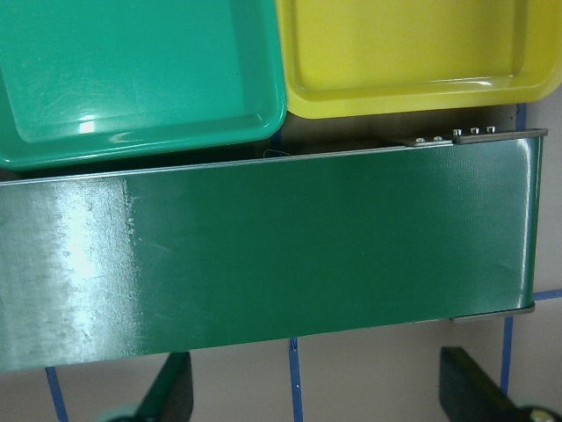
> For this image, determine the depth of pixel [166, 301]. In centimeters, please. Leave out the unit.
32.6
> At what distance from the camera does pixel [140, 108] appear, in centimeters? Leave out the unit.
35.0
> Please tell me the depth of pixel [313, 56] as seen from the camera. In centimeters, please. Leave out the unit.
35.5
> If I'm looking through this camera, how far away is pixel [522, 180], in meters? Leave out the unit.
0.331
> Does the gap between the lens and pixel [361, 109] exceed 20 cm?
Yes.
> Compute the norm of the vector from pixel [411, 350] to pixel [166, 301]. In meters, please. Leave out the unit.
0.269
